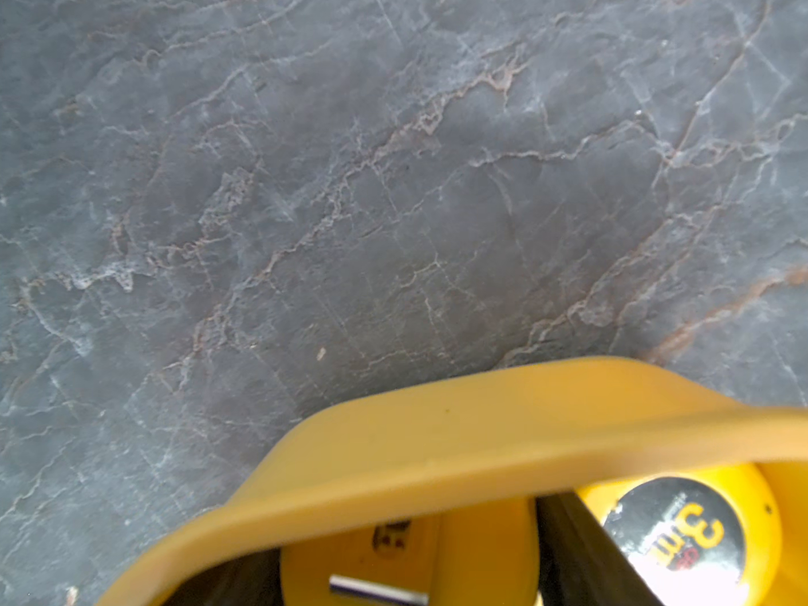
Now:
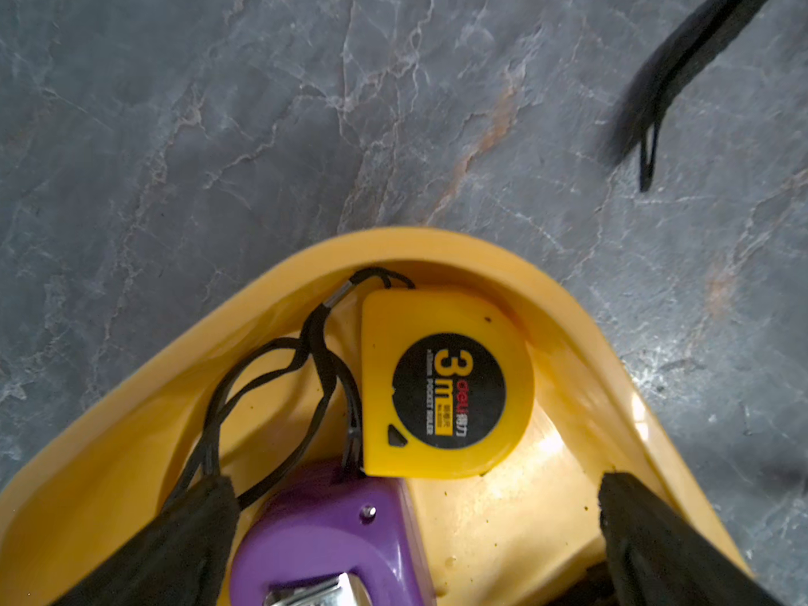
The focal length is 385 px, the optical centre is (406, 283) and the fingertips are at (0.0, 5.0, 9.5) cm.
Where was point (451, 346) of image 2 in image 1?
[709, 507]
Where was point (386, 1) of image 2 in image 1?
[776, 74]
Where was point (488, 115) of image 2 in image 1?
out of view
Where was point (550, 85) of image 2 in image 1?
out of view
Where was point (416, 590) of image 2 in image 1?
out of view
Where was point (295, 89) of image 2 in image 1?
[629, 111]
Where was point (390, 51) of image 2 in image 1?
[750, 128]
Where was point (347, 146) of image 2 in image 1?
[652, 203]
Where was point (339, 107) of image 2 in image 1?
[666, 158]
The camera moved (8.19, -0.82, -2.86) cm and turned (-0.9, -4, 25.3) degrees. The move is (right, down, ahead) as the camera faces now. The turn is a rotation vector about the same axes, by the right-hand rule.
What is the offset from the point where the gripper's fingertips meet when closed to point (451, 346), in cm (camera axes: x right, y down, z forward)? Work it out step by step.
Match in image 1: (709, 507)
Lens distortion: small
Corrected for the turn = (709, 507) rotated by (0.9, 4, -25.3) degrees = (824, 348)
Parallax in x = 824 − 451 = 373 px
Pixels from centre = 824 − 406 = 418 px
Depth = (focal length × move right − pixels from centre × move ahead) / parallax = (385 × 8.19 − 418 × (-2.86)) / 373 = (3153.15 − (-1195.48)) / 373 = 4348.63 / 373 = 11.7 cm
Right of the camera = (x − centre x) × depth / focal length = (451 − 406) × 11.7 / 385 = 1.4 cm
Down from the camera = (y − centre y) × depth / focal length = (346 − 283) × 11.7 / 385 = 1.9 cm
Offset = (right, down, depth) − fingertips = (1.4, 1.9, 11.7) − (0.0, 5.0, 9.5) = (1.4, -3.1, 2.2) cm
Would the fingertips close on that exact spot? no
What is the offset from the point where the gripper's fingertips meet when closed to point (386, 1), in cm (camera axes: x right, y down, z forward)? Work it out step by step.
Match in image 1: (776, 74)
Lens distortion: small
Corrected for the turn = (776, 74) rotated by (0.9, 4, -25.3) degrees = (695, -103)
Parallax in x = 695 − 386 = 309 px
Pixels from centre = 695 − 406 = 289 px
Depth = (focal length × move right − pixels from centre × move ahead) / parallax = (385 × 8.19 − 289 × (-2.86)) / 309 = (3153.15 − (-826.54)) / 309 = 3979.69 / 309 = 12.9 cm
Right of the camera ≈ -0.7 cm
Down from the camera ≈ -8.9 cm
Offset = (right, down, depth) − fingertips = (-0.7, -8.9, 12.9) − (0.0, 5.0, 9.5) = (-0.7, -13.9, 3.4) cm
Would the fingertips close on that exact spot? no
